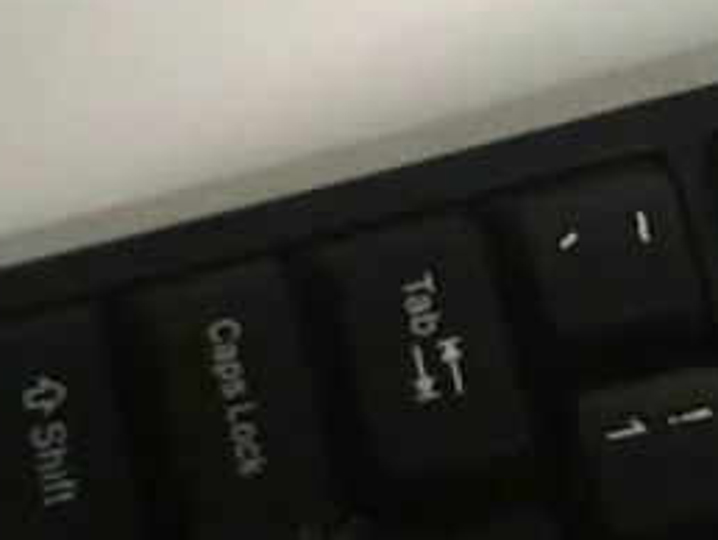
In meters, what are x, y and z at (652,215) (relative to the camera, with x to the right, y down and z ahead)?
(0.028, -0.005, 0.133)

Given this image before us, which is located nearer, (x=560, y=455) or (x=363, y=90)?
(x=560, y=455)

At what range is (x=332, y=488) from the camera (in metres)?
0.130

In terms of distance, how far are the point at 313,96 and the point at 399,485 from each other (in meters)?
0.047

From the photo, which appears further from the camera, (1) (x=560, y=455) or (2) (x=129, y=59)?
(2) (x=129, y=59)

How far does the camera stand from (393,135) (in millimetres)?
151

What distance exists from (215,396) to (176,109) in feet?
0.121

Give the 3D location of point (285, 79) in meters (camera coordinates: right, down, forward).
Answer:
(-0.008, -0.021, 0.153)

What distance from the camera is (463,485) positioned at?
129 millimetres

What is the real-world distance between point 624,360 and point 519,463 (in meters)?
0.014

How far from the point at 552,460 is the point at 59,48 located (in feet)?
0.236

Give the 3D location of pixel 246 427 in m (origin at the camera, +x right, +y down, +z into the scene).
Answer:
(-0.011, 0.015, 0.131)

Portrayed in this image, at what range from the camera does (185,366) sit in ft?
0.437

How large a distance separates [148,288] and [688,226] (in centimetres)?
5.3

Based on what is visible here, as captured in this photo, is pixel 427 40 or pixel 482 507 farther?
pixel 427 40

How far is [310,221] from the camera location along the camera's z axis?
13.7 centimetres

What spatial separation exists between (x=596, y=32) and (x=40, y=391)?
0.071 metres

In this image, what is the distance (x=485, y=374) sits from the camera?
13.1 cm

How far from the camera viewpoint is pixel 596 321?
13.2cm

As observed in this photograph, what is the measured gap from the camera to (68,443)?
0.433ft

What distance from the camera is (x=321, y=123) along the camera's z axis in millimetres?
152
